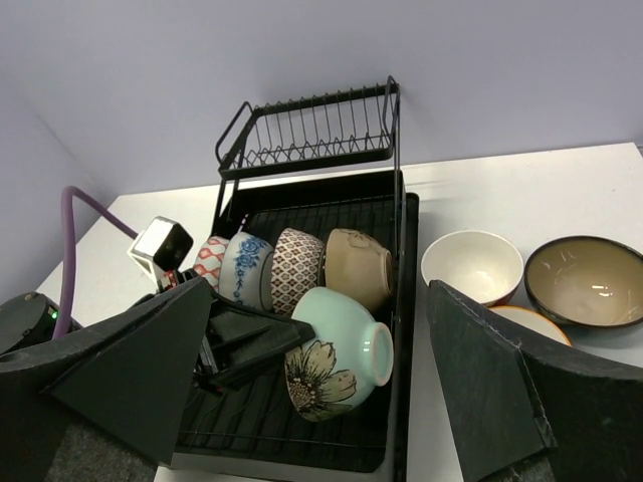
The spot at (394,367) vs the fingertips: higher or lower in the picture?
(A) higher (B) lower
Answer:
B
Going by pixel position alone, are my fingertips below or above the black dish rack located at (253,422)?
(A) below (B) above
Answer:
B
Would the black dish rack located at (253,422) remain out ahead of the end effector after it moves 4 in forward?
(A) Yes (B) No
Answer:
B
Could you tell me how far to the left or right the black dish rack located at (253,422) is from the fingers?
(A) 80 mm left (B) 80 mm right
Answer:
A
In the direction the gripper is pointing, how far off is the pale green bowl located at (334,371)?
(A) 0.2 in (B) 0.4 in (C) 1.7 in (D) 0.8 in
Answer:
C
